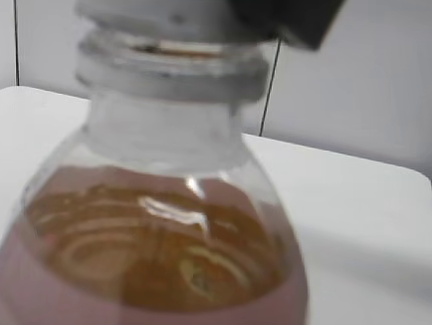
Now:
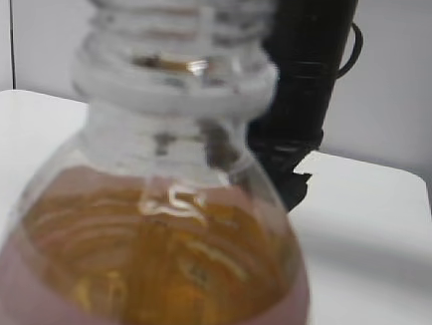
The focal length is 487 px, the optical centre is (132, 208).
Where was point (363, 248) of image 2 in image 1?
[365, 248]
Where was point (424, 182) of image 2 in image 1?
[429, 181]
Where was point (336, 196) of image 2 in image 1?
[339, 195]
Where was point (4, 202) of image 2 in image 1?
[6, 200]
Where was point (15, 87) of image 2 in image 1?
[19, 83]
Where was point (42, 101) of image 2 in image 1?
[45, 98]
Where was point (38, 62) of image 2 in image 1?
[41, 59]
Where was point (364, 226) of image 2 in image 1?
[367, 225]
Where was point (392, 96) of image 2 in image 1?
[397, 94]
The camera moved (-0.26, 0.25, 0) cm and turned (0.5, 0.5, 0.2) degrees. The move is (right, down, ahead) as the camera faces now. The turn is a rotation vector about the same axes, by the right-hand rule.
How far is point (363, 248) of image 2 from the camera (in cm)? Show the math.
Match in image 1: (365, 248)
Lens distortion: small
Corrected for the turn = (365, 248) rotated by (-0.5, -0.5, -0.2) degrees = (360, 251)
Parallax in x = 360 - 363 = -3 px, too small to triangulate
Depth by eye ~ 39.5 cm
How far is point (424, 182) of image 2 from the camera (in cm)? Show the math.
Match in image 1: (429, 181)
Lens distortion: small
Corrected for the turn = (429, 181) rotated by (-0.5, -0.5, -0.2) degrees = (423, 184)
Parallax in y = 184 - 182 = 2 px, too small to triangulate
Depth by eye ~ 55.1 cm
